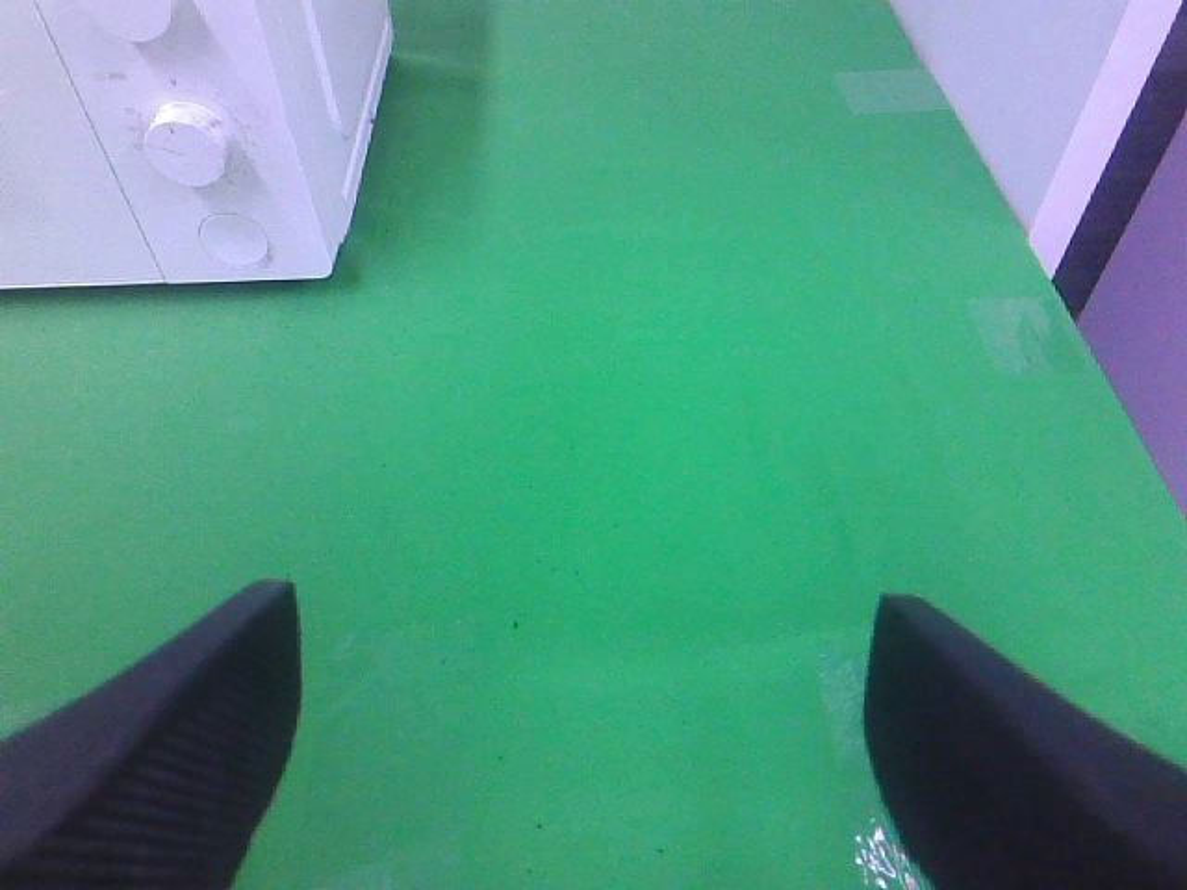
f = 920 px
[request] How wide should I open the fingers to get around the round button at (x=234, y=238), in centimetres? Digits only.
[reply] 3.4
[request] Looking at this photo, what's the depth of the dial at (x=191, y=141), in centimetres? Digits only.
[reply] 43.3
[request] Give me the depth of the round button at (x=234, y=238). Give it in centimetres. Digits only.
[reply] 49.4
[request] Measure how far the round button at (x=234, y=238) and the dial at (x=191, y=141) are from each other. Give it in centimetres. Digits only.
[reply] 7.0
